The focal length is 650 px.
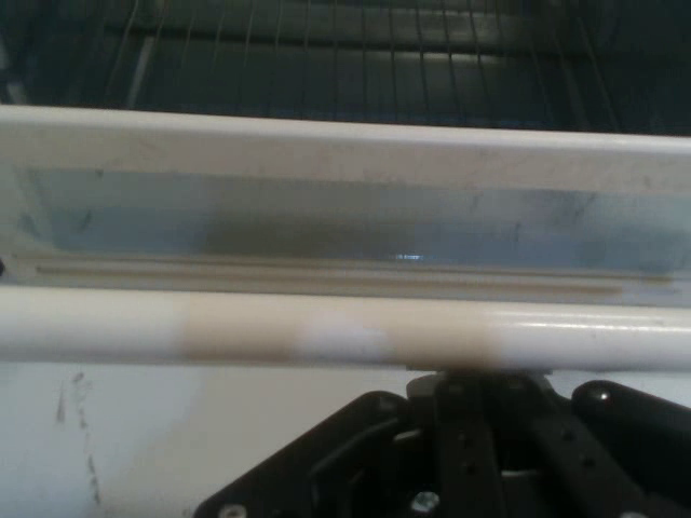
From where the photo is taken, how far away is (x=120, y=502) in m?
0.346

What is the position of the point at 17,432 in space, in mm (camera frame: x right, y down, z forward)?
(-183, 98, 369)

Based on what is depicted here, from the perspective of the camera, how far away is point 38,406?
37.9 centimetres

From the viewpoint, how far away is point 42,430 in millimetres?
370

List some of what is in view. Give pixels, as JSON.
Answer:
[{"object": "bar", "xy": [346, 334]}]

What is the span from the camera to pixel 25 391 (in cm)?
38.5

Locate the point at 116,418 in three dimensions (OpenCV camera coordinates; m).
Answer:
(-0.131, 0.092, 0.376)

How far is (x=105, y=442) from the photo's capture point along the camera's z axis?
36.6 centimetres

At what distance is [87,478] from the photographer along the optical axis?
0.353m

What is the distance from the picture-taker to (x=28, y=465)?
1.171 ft

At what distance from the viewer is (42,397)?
38.2 cm
